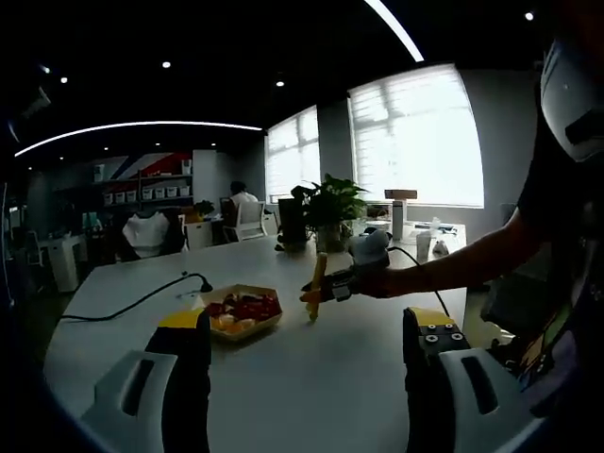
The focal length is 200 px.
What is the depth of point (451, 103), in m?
1.461
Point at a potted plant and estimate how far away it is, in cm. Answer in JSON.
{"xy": [332, 203], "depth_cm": 90.0}
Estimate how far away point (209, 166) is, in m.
4.508
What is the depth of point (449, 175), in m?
1.706
